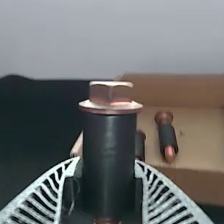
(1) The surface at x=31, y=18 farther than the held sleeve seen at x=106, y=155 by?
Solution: Along the optical axis, the surface at x=31, y=18 is offset behind the held sleeve seen at x=106, y=155 by 15.2 inches.
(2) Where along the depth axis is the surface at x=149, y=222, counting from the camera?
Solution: The camera is separated from the surface at x=149, y=222 by 3.8 inches.
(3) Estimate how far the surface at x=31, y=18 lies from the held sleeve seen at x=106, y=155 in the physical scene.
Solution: The 3D distance between the held sleeve seen at x=106, y=155 and the surface at x=31, y=18 comes to 17.1 inches.
